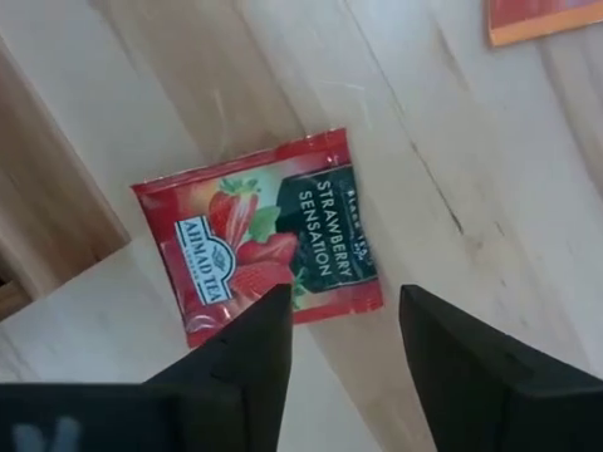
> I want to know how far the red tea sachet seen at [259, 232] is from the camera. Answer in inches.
5.7 inches.
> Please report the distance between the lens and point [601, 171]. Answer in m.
0.134 metres.
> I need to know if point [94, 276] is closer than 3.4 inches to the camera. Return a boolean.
False
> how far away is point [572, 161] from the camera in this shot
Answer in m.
0.134 metres.
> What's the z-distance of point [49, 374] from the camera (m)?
0.171 metres.
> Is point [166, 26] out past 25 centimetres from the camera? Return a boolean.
False
